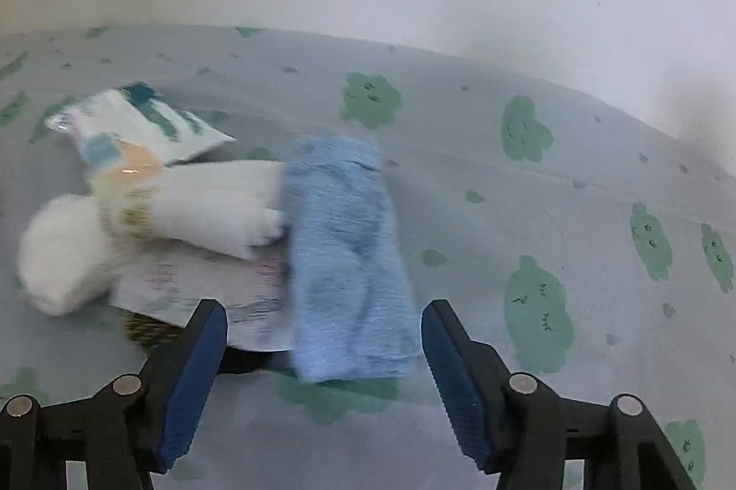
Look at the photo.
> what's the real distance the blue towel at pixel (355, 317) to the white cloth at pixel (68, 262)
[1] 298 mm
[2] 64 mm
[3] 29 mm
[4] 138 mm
4
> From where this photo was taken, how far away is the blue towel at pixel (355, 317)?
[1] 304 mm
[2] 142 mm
2
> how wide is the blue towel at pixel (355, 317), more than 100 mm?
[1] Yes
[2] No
2
